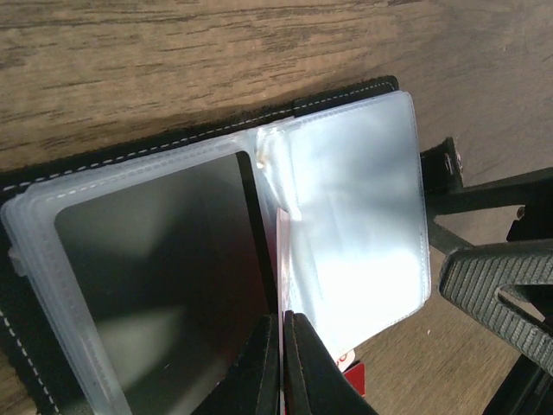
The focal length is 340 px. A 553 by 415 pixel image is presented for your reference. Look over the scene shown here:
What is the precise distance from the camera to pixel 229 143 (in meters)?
0.106

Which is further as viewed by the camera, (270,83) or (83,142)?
(270,83)

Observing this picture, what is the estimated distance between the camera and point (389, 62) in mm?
153

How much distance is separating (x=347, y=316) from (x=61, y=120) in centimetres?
11.9

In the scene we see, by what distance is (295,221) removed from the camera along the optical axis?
0.122 metres

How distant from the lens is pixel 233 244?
113mm

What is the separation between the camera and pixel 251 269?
4.65 inches

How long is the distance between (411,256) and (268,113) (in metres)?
0.089

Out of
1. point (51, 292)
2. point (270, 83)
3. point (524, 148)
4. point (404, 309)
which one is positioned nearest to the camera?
point (51, 292)

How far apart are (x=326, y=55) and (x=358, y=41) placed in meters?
0.020

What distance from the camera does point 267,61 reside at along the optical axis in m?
0.115

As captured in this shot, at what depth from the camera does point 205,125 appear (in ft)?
0.343

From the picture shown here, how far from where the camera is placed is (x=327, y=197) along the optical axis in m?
0.125

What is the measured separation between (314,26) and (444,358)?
0.212 meters

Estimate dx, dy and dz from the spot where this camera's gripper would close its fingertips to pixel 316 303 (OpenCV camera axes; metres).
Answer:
(0.014, 0.002, 0.037)

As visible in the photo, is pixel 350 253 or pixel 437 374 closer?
pixel 350 253

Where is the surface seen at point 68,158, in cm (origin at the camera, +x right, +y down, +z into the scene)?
(-5.3, -1.3, 8.4)

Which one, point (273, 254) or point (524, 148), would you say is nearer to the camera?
point (273, 254)

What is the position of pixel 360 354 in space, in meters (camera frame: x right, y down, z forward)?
(0.039, 0.071, 0.165)

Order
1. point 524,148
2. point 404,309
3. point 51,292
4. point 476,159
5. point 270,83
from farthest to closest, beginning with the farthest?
point 524,148
point 476,159
point 404,309
point 270,83
point 51,292

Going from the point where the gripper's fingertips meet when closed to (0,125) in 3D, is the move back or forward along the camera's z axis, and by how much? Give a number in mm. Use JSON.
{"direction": "back", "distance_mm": 19}

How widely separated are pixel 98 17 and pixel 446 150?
0.140 metres

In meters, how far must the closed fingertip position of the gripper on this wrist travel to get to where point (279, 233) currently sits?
0.037

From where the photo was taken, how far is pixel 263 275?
0.121 m

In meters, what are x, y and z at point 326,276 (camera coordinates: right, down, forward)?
(0.018, 0.025, 0.131)

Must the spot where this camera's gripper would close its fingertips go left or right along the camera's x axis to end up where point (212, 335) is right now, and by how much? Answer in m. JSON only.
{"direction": "left", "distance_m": 0.023}

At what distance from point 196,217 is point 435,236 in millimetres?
117
